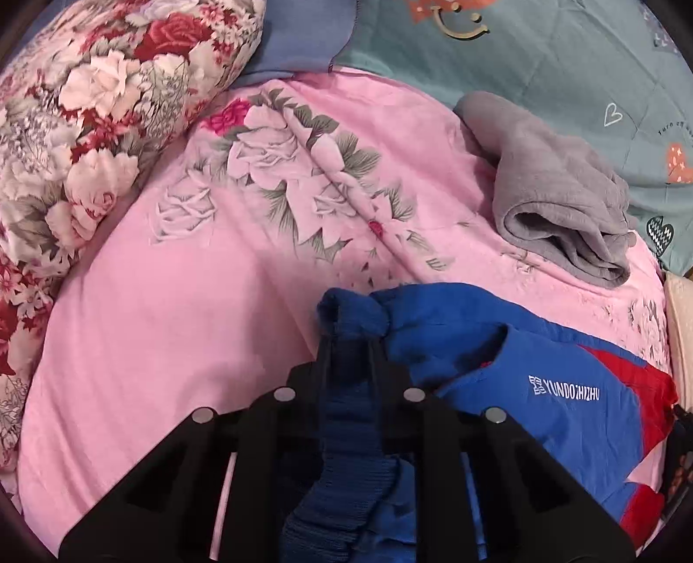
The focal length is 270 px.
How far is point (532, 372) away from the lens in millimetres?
123

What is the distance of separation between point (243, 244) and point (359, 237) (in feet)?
0.256

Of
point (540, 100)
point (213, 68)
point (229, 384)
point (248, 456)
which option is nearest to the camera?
point (248, 456)

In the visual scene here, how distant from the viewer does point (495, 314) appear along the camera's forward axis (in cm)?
14.2

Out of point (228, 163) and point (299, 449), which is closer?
point (299, 449)

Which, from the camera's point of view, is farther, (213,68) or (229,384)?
(213,68)

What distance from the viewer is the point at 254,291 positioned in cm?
15.1

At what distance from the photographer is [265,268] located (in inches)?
6.26

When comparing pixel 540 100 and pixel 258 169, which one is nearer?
pixel 258 169

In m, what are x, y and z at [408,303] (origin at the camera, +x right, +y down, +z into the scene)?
(0.032, 0.011, 0.137)

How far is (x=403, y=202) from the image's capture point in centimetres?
19.5

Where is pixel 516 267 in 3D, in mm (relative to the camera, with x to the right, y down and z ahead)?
(148, -11, 201)

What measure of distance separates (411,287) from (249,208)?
0.395ft

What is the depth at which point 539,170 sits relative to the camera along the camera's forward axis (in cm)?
14.9

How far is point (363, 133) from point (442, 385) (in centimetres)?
20.8

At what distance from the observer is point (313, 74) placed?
0.242 metres

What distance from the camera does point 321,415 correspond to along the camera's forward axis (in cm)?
7.1

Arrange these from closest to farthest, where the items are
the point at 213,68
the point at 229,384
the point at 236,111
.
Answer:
the point at 229,384 → the point at 213,68 → the point at 236,111

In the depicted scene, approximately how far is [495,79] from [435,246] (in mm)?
313

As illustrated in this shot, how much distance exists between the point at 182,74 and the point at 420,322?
0.870 feet

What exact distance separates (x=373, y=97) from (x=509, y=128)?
15.0 centimetres

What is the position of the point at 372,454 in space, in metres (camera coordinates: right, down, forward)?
(0.012, 0.076, 0.100)

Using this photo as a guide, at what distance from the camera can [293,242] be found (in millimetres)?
171
